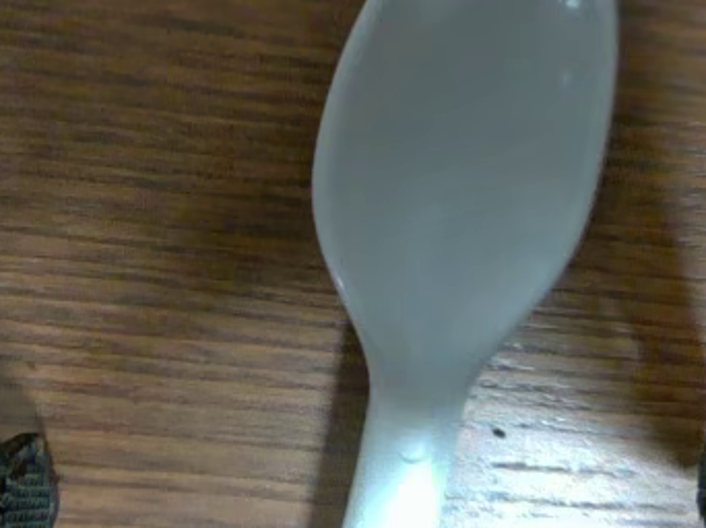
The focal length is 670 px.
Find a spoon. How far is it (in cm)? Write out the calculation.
Position in the image: (469, 108)
Opposite edges: (314, 210), (560, 272)
Apparent size = √((560 - 314)² + (272 - 210)²) = 254 px
Real size ≈ 3.1 cm
Distance = focal length × real size / apparent size = 670 × 3.1 / 254 = 8.2 cm
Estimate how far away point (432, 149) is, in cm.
7.8
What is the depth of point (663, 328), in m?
0.10
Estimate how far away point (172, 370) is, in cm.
9.5
